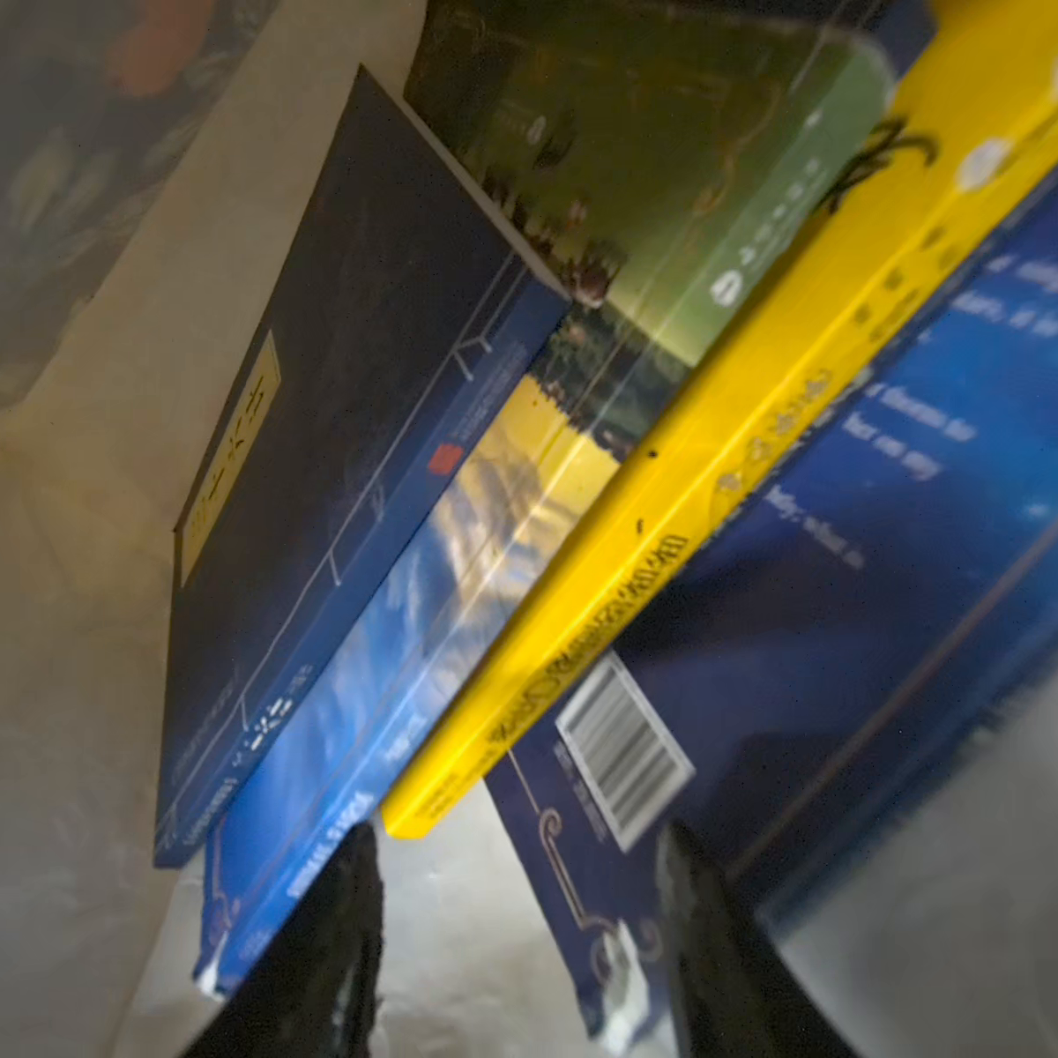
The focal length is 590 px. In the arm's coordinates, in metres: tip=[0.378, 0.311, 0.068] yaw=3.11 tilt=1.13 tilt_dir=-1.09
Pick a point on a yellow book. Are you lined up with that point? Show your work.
Yellow book: pixel (676, 478)
Spot straight below the gripper: (612, 849)
Gap right in the picture ≈ 0.040 m
Gap up in the picture ≈ 0.047 m
Picture right, in the arm's axes = (cos(yaw), sin(yaw)) = (cos(3.11), sin(3.11)) = (-1.000, 0.032)
Picture up, in the arm's axes = (-sin(yaw), cos(yaw)) = (-0.032, -1.000)
Move = gap right × picture right + gap up × picture up = 0.040 × (-1.000, 0.032) + 0.047 × (-0.032, -1.000) = (-0.042, -0.046) m
Target = tip + move = (0.378, 0.311) + (-0.042, -0.046) = (0.336, 0.265) m
Distance to move = √((-0.042)² + (-0.046)²) = 0.062 m
Lined up (within 0.02 m)? 0.062 ≥ 0.02, so no
